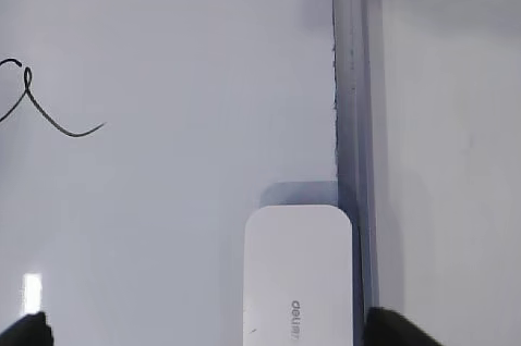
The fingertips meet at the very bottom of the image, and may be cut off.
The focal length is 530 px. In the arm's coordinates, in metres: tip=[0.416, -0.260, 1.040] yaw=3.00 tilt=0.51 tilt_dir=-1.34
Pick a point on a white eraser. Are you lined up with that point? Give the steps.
White eraser: pixel (298, 319)
Spot straight below the gripper: (265, 291)
Gap right in the picture ≈ 0.018 m
Gap up in the picture ≈ -0.015 m
Picture right, in the arm's axes = (cos(yaw), sin(yaw)) = (cos(3.00), sin(3.00)) = (-0.990, 0.141)
Picture up, in the arm's axes = (-sin(yaw), cos(yaw)) = (-0.141, -0.990)
Move = gap right * picture right + gap up * picture up = 0.018 * (-0.990, 0.141) + (-0.015) * (-0.141, -0.990) = (-0.016, 0.017) m
Target = tip + move = (0.416, -0.260) + (-0.016, 0.017) = (0.400, -0.243) m
Distance to move = sqrt((-0.016)^2 + 0.017^2) = 0.023 m
Lined up (within 0.02 m)? 0.023 >= 0.02, so no
